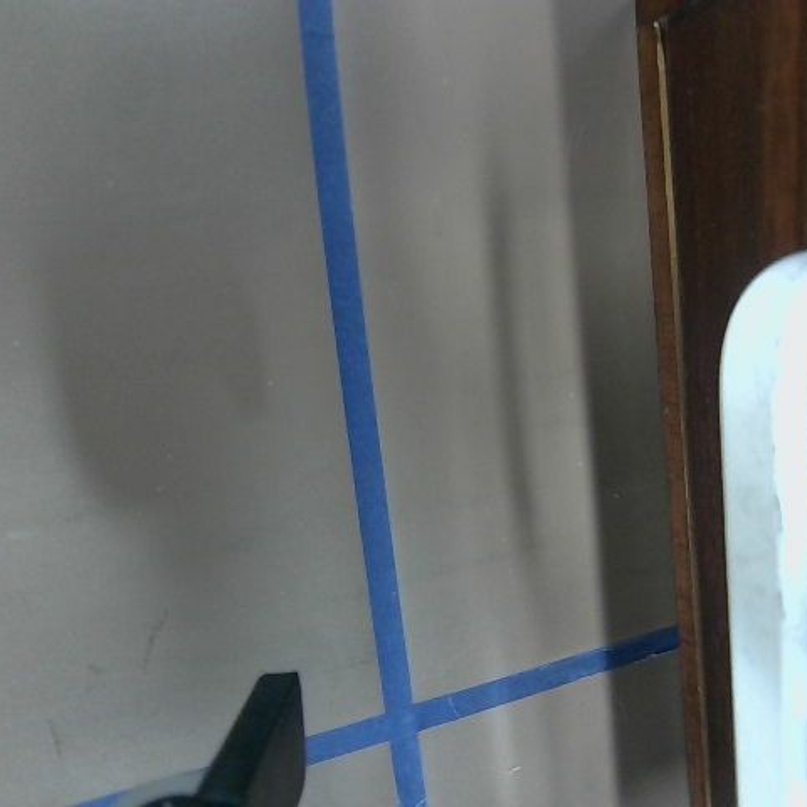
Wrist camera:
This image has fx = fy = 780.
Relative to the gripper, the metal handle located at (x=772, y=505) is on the right.
